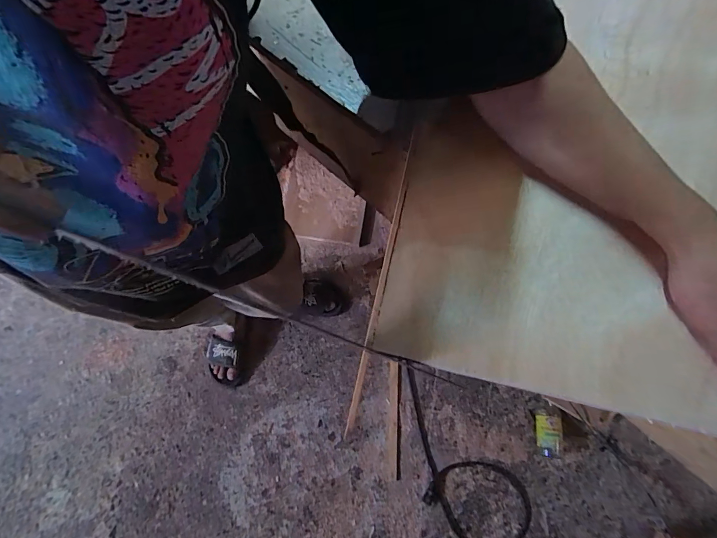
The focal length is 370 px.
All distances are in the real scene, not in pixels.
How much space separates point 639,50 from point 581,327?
29.6 centimetres

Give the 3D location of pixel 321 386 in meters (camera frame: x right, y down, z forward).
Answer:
(-0.100, 0.322, 1.017)

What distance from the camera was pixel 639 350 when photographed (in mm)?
269

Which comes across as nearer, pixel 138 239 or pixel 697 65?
pixel 138 239

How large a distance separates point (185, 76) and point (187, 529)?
1.094m

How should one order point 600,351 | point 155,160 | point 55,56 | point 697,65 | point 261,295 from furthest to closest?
1. point 261,295
2. point 697,65
3. point 600,351
4. point 155,160
5. point 55,56

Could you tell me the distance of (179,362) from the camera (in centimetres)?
102.3

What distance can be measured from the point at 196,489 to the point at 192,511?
0.049 m

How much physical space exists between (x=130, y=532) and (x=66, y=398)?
0.380m

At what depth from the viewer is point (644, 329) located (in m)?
0.279

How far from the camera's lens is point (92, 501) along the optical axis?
3.006ft

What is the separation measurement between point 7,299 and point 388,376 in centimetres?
110.4

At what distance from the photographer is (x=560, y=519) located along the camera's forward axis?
938mm

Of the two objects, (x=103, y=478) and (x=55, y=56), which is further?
(x=103, y=478)

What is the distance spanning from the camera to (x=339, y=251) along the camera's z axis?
1.120m

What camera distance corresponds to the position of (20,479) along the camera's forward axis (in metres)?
0.930

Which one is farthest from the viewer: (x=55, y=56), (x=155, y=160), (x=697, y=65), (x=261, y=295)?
(x=261, y=295)

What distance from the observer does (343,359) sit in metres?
1.037

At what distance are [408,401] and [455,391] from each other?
0.131 m

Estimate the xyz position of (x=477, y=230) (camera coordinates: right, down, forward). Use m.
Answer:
(0.098, -0.032, 0.307)

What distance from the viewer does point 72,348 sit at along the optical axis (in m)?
1.024

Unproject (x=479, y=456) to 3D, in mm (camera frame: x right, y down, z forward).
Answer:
(317, 489, 973)

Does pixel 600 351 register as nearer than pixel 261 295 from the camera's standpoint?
Yes
